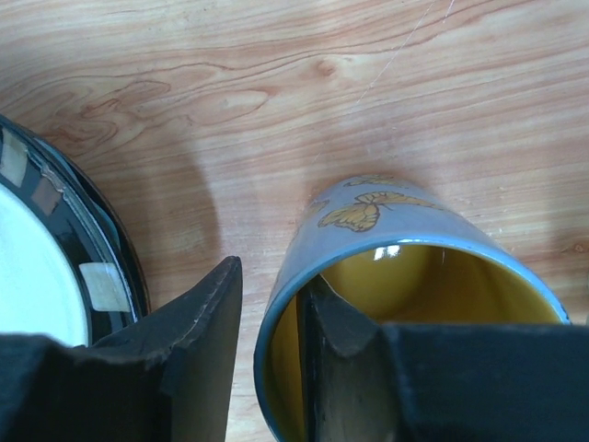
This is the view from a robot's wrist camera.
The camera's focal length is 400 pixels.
The distance between the lens and point (x=334, y=108) is 0.199m.
Between point (x=583, y=281) and point (x=186, y=382), the one that lies farther from the camera is point (x=583, y=281).
The range from the camera to point (x=232, y=162) is 0.210m.
Point (x=259, y=306) appears at a camera distance of 0.230m.
The straight-line distance between point (x=41, y=215) and point (x=334, y=108) is 0.146m.
The depth of point (x=41, y=215) is 0.170m.
The camera sees point (x=56, y=23) at a depth of 0.200m.
Point (x=583, y=281) lies at a distance from point (x=232, y=162) of about 0.196m.
